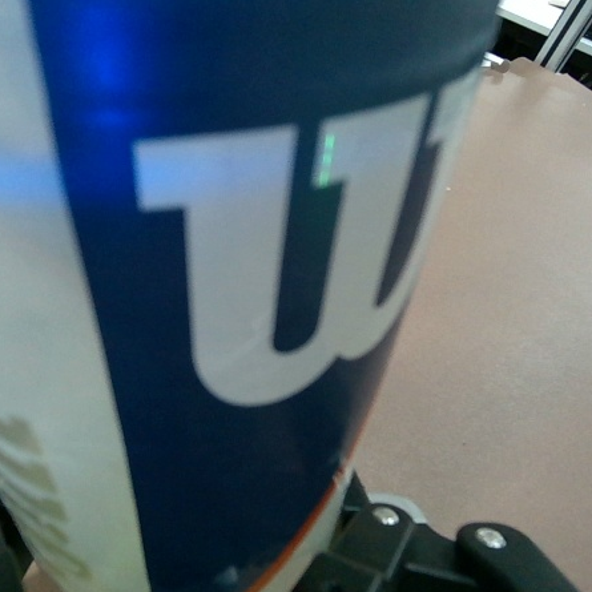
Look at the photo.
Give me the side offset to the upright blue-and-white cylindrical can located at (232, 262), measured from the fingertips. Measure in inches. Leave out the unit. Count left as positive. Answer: -0.5
